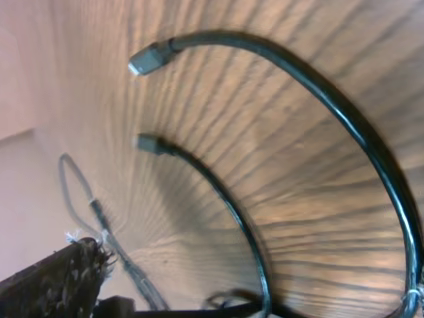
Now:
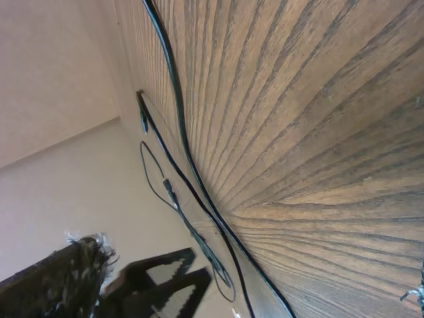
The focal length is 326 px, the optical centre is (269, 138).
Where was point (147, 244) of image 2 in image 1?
hidden
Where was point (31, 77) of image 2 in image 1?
out of view
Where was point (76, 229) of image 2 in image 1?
out of view
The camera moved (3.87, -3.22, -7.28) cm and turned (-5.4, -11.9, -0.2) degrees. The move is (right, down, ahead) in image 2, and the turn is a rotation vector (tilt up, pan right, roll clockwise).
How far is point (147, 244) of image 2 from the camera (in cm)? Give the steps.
In image 1: hidden, so can't triangulate
Depth by eye ≈ 95.7 cm
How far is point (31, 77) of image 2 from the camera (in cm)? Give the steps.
In image 1: out of view, so can't triangulate
Depth by eye ≈ 56.9 cm
